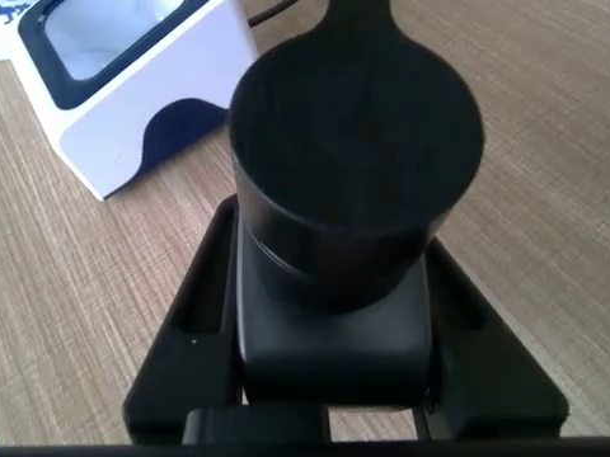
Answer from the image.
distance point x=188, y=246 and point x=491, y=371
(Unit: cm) ~15.3 cm
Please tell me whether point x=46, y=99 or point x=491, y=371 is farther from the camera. point x=46, y=99
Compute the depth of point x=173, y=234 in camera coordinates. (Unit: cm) ~20.3 cm
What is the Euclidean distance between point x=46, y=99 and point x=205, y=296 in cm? ~14.3 cm
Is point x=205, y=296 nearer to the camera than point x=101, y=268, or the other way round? point x=205, y=296
